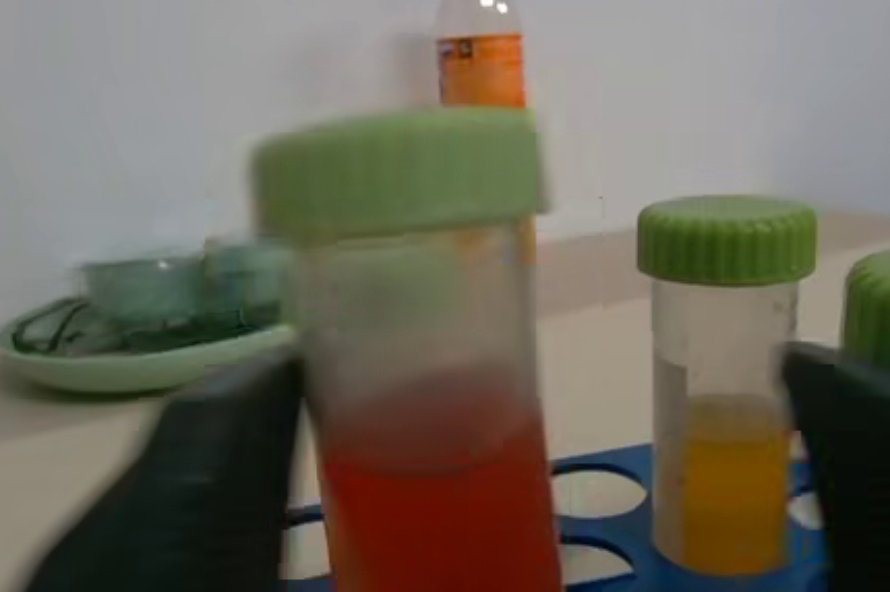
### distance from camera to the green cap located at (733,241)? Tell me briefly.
Measured from the camera, the green cap located at (733,241) is 15.0 centimeters away.

